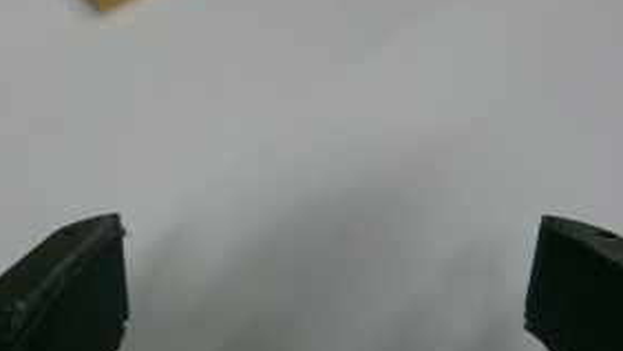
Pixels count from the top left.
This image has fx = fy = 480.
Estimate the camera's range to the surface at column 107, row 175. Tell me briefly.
Roughly 15 cm.
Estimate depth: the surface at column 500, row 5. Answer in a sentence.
I'd say 19 cm.
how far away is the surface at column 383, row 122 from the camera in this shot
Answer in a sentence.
I'd estimate 16 cm.
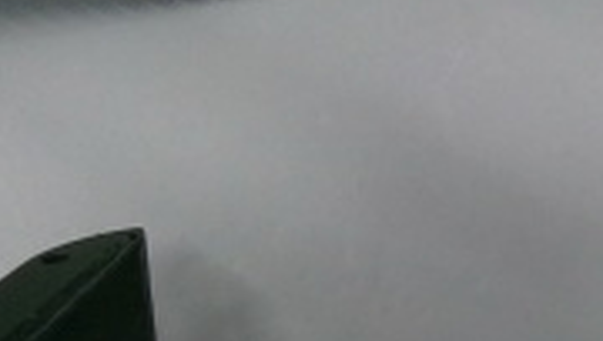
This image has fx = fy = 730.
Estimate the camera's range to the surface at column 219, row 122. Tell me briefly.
Roughly 12 cm.
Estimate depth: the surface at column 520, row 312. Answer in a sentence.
I'd say 10 cm.
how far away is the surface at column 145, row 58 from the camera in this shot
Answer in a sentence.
I'd estimate 13 cm.
